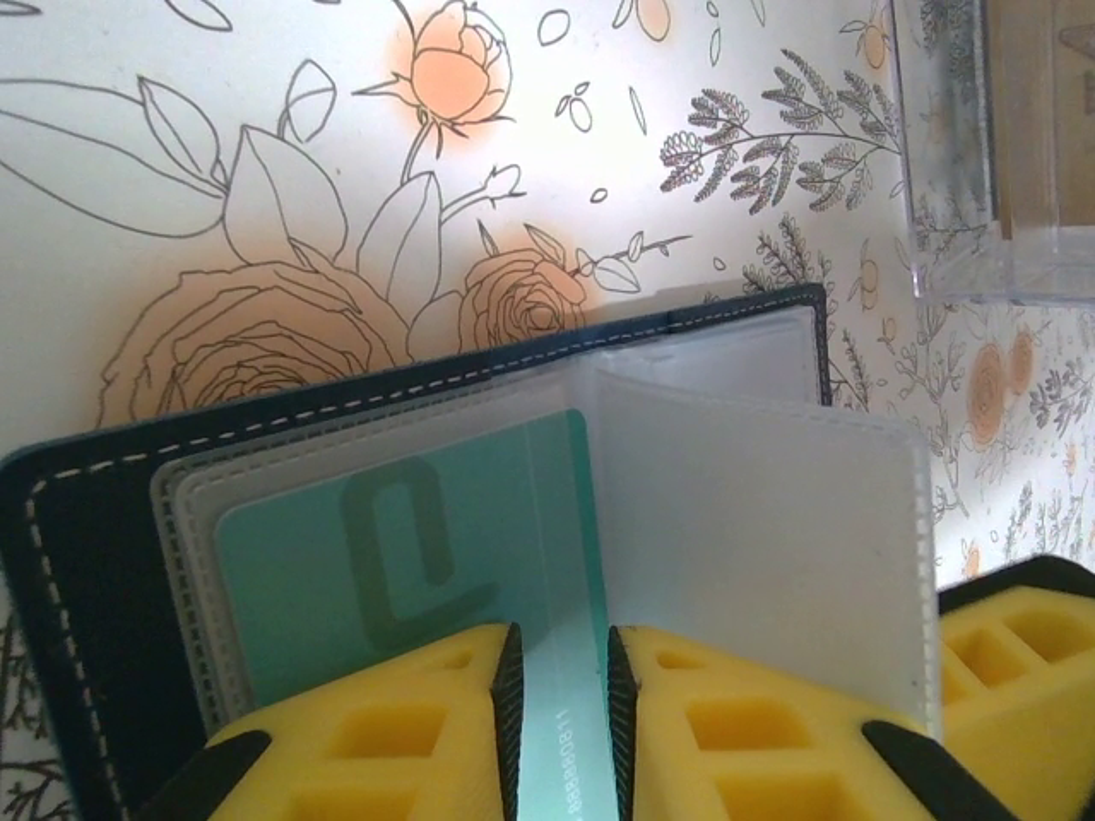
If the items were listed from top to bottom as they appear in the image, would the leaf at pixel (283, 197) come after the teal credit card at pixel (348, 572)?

No

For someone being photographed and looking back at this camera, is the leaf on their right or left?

Right

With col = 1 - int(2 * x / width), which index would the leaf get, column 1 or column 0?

Column 1

